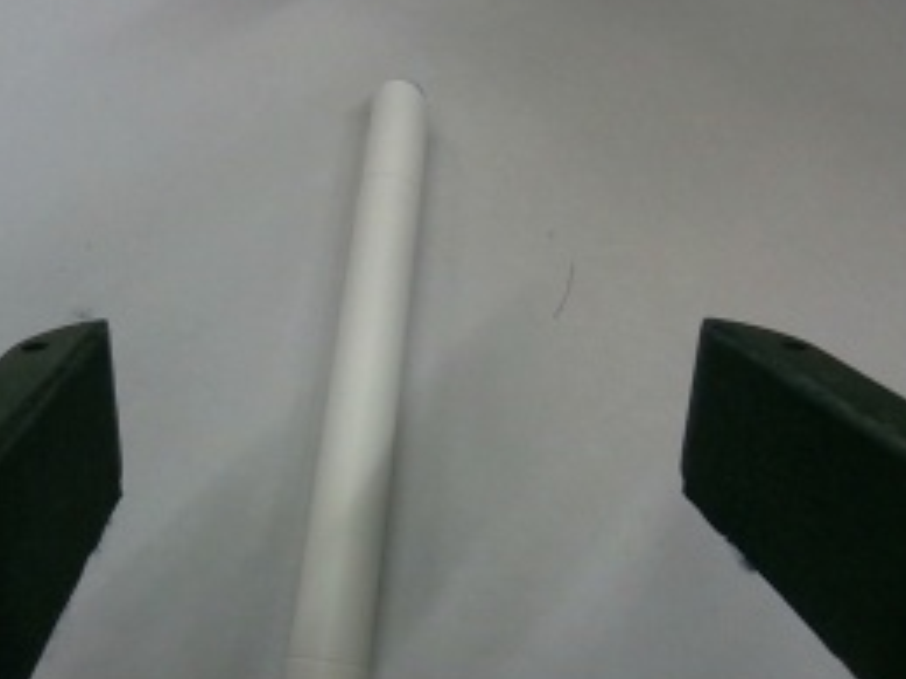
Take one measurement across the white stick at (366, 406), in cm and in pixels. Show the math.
Physical size ~ 1.2 cm
Endpoints: (329, 402), (395, 410)
Size in pixels = sqrt((395 - 329)**2 + (410 - 402)**2) = 66 px
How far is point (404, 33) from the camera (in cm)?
19.1
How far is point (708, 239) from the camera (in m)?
0.167
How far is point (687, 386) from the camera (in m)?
0.148
